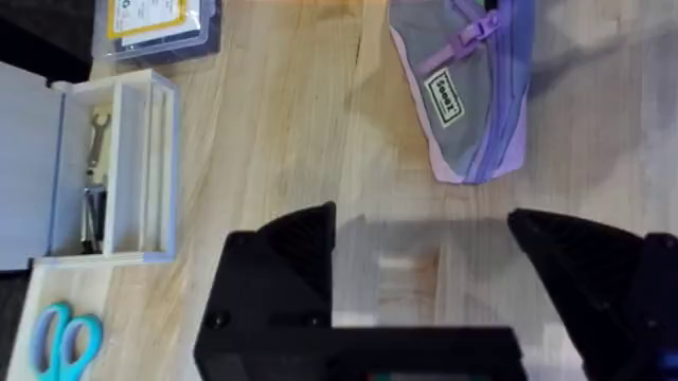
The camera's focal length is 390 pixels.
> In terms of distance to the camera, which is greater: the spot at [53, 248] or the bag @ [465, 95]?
spot at [53, 248]
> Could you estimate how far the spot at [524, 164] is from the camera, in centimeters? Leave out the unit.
30.9
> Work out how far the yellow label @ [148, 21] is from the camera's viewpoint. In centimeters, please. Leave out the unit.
38.9
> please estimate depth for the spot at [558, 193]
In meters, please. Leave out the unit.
0.299
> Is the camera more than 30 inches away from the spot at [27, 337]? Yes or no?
no
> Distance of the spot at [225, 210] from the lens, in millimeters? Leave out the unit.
373
